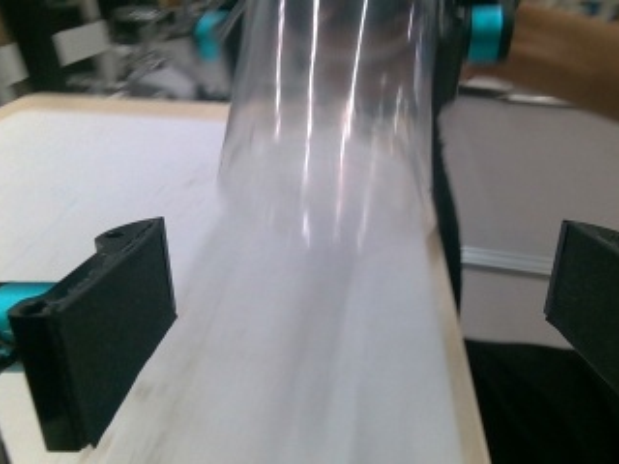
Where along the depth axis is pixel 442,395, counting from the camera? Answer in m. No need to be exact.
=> Pixel 442,395 sits about 0.22 m away.
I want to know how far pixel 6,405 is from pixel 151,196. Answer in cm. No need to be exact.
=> Just about 21 cm.
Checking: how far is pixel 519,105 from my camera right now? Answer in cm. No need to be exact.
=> 240 cm or so.
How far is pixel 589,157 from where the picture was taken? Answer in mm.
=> Pixel 589,157 sits about 1837 mm away.
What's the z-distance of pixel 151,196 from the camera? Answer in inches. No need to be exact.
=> It's 15 in away.
